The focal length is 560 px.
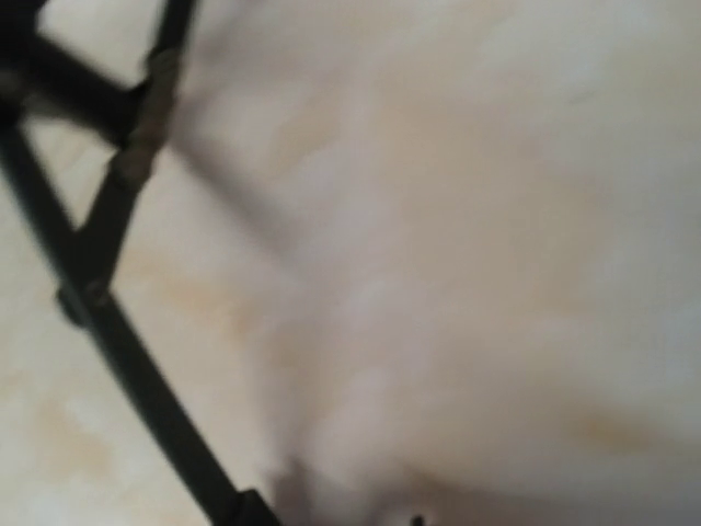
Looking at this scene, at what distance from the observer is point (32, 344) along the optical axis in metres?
0.149

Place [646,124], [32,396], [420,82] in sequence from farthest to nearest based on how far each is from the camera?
1. [32,396]
2. [420,82]
3. [646,124]

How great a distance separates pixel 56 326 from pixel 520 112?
0.133 metres

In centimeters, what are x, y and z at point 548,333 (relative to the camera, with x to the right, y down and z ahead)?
(3.8, 1.3, 10.0)

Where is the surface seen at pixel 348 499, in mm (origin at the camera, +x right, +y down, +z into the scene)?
(1, 47, 106)

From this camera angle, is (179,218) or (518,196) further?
(179,218)

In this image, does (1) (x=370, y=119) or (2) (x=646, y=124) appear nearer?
(2) (x=646, y=124)

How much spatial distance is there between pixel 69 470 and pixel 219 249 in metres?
0.072

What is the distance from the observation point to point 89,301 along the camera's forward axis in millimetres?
92

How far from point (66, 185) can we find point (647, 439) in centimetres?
16.5

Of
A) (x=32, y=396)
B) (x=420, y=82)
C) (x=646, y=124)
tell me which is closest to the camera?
(x=646, y=124)

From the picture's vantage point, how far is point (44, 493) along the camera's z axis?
13.5cm

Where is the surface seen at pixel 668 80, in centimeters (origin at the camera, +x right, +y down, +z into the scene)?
(6.7, -3.8, 10.2)

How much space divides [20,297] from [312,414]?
104 mm

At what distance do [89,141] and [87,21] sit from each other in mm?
53

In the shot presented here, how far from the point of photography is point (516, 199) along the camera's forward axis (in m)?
0.109

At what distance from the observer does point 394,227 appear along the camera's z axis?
0.117 meters

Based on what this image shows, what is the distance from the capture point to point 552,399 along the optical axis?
0.318 feet

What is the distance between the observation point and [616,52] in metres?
0.108

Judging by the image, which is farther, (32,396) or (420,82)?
(32,396)

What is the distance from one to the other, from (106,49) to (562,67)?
141mm

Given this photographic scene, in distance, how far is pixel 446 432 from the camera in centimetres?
10.3

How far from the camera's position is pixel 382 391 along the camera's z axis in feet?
0.358
